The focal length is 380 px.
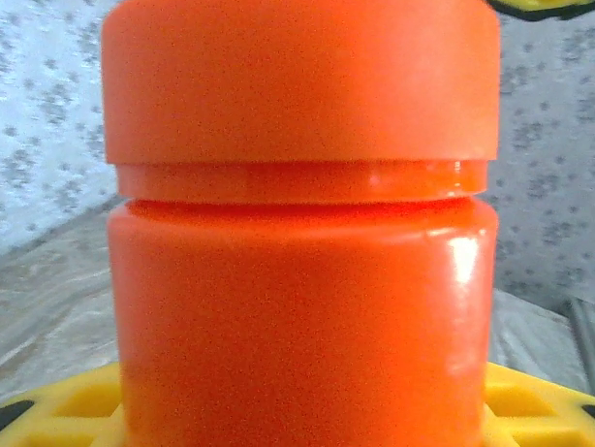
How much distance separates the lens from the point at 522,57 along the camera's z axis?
20.96 inches

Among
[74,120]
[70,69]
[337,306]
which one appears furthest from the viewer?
[74,120]

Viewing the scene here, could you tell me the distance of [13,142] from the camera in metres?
0.421

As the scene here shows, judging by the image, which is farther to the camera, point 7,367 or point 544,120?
point 544,120

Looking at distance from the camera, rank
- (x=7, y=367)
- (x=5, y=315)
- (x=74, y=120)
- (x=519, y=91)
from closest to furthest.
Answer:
(x=7, y=367) → (x=5, y=315) → (x=74, y=120) → (x=519, y=91)

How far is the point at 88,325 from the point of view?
1.325 ft

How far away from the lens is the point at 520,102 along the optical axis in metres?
0.558

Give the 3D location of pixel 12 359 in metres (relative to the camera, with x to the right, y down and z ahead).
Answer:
(-0.270, 0.128, 0.357)

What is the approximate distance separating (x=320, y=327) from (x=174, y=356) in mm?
19

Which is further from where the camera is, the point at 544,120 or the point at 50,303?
the point at 544,120

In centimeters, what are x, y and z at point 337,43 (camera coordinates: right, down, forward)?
(0.4, -1.9, 3.9)

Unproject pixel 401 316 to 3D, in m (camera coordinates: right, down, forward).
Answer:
(0.012, 0.011, 0.044)

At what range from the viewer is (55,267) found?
0.459 meters

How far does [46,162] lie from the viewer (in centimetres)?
46.8

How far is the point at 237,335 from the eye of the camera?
4.4 centimetres

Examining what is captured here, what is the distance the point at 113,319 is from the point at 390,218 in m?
0.442

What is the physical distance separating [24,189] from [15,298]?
131 millimetres

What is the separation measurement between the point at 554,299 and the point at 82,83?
2.662 feet

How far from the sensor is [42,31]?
406mm

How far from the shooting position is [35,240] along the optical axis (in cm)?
49.1

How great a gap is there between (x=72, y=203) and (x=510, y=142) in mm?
656

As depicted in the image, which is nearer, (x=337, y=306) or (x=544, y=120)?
(x=337, y=306)

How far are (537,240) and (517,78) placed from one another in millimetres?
270
